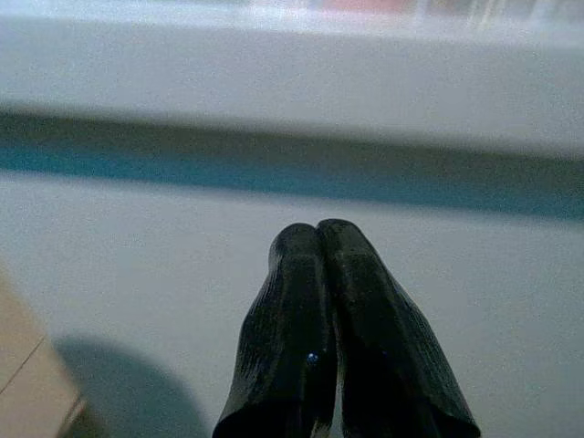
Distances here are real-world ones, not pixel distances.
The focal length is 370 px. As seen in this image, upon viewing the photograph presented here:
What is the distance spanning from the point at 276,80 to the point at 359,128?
0.033 metres

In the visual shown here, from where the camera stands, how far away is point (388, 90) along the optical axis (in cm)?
11.8

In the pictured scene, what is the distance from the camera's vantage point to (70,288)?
245mm

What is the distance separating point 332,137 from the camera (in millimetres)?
134

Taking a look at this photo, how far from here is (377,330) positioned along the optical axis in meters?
0.061

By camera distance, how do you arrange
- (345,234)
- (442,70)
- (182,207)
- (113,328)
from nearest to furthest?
(345,234) → (442,70) → (182,207) → (113,328)

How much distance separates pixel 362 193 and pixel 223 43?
0.276 feet

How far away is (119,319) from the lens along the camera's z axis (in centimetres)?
26.0

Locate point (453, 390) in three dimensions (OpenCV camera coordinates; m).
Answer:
(0.027, 0.029, 0.060)

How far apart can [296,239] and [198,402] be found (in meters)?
0.308

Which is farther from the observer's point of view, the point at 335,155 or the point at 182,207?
the point at 182,207

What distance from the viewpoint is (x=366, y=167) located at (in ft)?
0.502

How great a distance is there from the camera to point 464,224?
16.6 centimetres

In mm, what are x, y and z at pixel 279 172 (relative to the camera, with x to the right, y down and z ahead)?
(-5, -18, 161)

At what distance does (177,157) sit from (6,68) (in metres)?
0.066

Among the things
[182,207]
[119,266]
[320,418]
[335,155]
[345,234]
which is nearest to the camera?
[320,418]

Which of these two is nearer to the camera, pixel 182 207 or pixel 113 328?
pixel 182 207

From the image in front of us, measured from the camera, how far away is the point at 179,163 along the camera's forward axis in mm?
166

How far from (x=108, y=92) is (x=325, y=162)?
0.284ft

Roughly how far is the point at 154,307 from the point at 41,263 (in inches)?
2.99

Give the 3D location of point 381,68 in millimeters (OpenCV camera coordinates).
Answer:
(28, -46, 114)

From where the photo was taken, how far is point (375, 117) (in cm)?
12.5

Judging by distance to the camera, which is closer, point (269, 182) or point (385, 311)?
point (385, 311)
